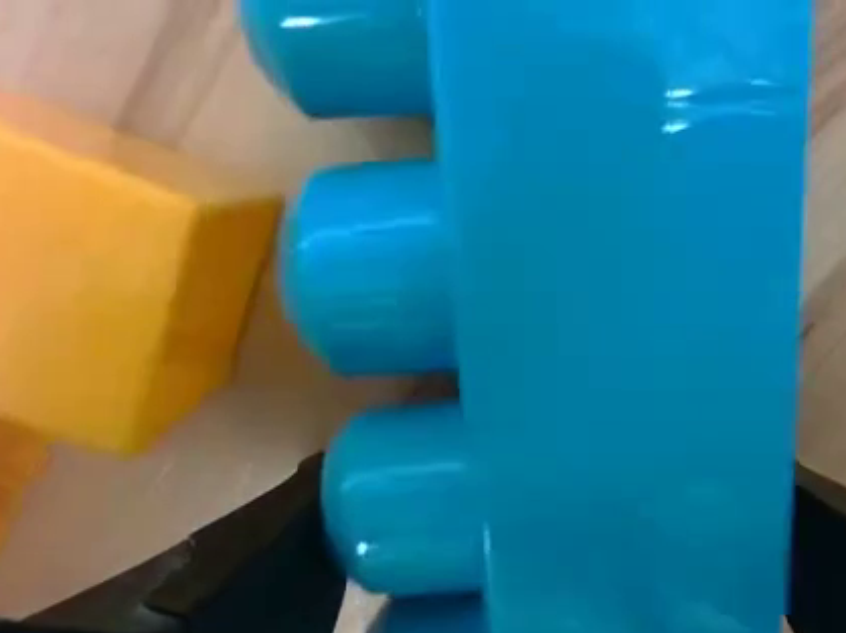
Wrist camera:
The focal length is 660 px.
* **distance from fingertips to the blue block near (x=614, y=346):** 5 centimeters.
